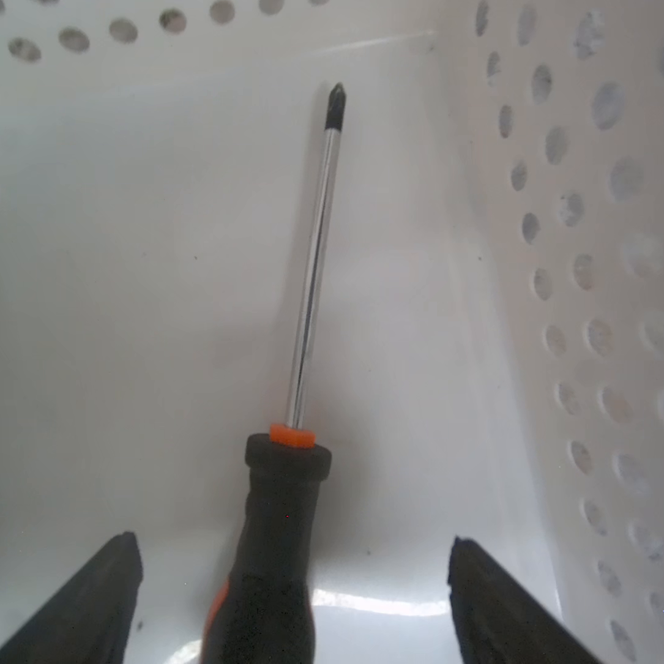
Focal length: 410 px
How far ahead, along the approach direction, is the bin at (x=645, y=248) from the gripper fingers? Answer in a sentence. The forward distance from the fingertips along the gripper's axis to the bin at (x=645, y=248) is 17 mm.
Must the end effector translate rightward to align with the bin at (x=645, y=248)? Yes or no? Yes
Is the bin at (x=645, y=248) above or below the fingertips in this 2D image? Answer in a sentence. In the 2D image, the bin at (x=645, y=248) is above the fingertips.
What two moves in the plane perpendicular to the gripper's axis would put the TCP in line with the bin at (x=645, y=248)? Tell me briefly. Move the gripper 70 mm right and 60 mm up.
